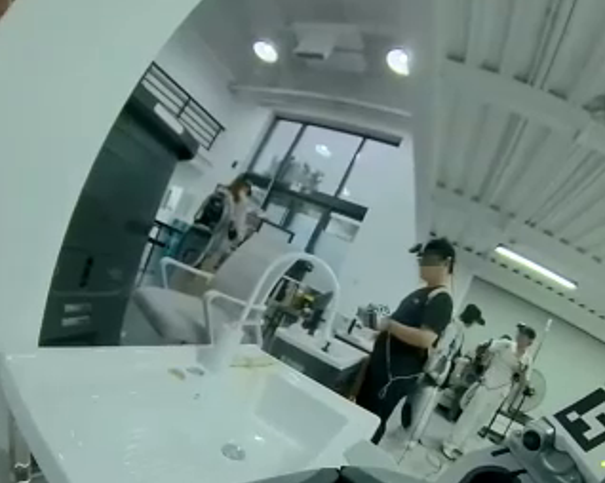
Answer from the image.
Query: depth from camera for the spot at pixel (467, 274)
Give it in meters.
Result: 4.61 meters.
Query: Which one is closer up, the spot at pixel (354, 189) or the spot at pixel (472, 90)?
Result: The spot at pixel (472, 90).
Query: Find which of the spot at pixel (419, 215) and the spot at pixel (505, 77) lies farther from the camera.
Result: The spot at pixel (419, 215).
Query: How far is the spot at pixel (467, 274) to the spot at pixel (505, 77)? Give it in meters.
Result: 3.77 meters.
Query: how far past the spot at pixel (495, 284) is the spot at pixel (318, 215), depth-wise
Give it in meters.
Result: 1.82 meters.
